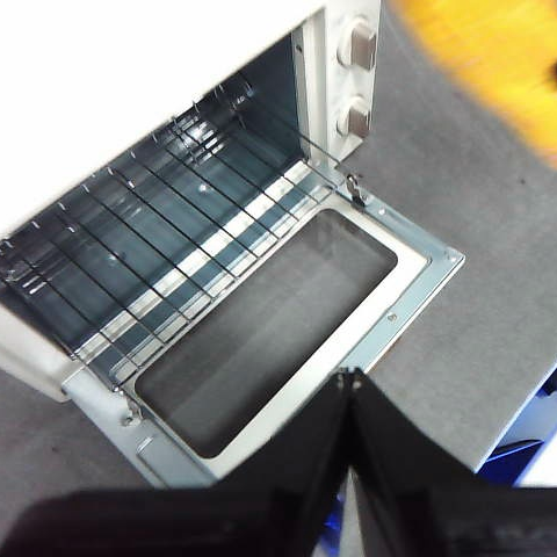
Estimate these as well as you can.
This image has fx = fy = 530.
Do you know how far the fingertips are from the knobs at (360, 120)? 38.3 centimeters
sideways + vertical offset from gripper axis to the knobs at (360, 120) right 0.9 centimeters / up 4.0 centimeters
